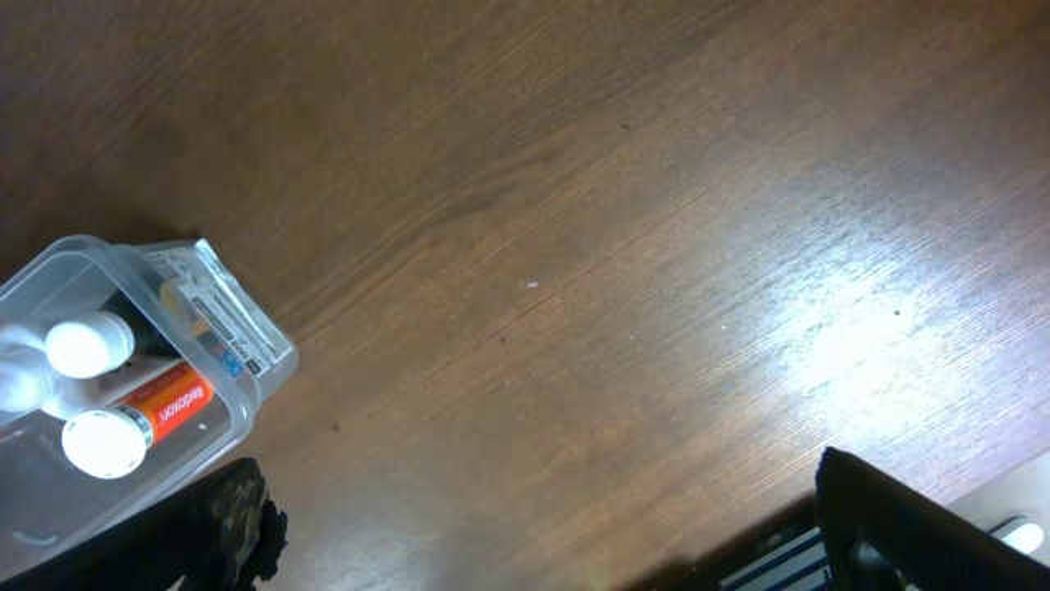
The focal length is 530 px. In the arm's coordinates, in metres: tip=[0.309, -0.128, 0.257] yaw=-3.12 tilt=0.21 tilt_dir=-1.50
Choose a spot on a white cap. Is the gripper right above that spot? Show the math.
White cap: at (89, 343)
Spot straight below the gripper: (526, 259)
Gap right in the image ≈ -0.209 m
Gap up in the image ≈ -0.025 m
Image right, in the arm's axes = (cos(yaw), sin(yaw)) = (cos(-3.12), sin(-3.12)) = (-1.000, -0.022)
Image up, in the arm's axes = (-sin(yaw), cos(yaw)) = (0.022, -1.000)
Move = gap right × image right + gap up × image up = -0.209 × (-1.000, -0.022) + (-0.025) × (0.022, -1.000) = (0.208, 0.030) m
Goal = tip + move = (0.309, -0.128) + (0.208, 0.030) = (0.517, -0.098) m
Length of the move = √(0.208² + 0.030²) = 0.210 m
Lined up (within 0.02 m)? 0.210 ≥ 0.02, so no
